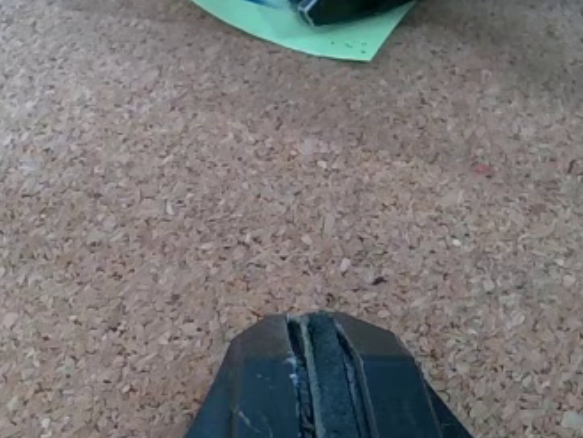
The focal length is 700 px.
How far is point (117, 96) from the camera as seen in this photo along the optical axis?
15.3cm

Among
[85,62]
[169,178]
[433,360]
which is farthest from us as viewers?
[85,62]

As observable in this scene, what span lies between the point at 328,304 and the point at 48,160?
6.5 cm

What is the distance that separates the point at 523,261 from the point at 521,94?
0.05 m

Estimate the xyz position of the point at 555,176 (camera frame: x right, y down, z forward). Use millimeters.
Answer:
(50, -8, 136)

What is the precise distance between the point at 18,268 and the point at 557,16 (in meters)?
0.14

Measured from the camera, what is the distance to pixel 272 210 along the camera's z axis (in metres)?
0.13

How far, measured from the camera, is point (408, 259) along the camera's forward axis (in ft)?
0.40

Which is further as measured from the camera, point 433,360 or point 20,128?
point 20,128

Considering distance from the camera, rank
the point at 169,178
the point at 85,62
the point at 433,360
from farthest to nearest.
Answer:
the point at 85,62, the point at 169,178, the point at 433,360

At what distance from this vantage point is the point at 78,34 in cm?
17.0

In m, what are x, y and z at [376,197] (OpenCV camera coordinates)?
(0.016, -0.004, 0.132)

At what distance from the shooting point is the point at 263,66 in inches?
6.31

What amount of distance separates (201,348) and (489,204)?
60 mm

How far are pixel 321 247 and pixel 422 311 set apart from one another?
0.02m

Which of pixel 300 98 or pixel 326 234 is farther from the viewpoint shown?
pixel 300 98

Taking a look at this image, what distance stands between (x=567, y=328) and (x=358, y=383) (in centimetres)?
5.0

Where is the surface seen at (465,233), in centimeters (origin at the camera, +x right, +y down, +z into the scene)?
(3.1, 0.3, 12.6)

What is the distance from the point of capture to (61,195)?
5.19 inches

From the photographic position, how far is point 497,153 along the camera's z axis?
14.1 centimetres

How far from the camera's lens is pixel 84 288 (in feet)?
0.38

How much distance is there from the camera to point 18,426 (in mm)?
99

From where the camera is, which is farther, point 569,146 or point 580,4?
point 580,4
